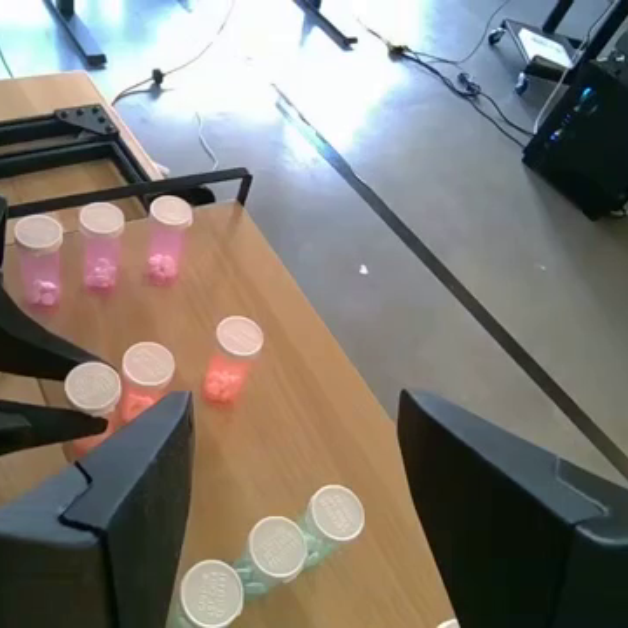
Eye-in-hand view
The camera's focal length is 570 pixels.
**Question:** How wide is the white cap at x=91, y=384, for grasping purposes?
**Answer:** 2.5 cm

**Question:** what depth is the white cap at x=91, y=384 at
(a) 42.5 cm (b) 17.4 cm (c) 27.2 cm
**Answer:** c

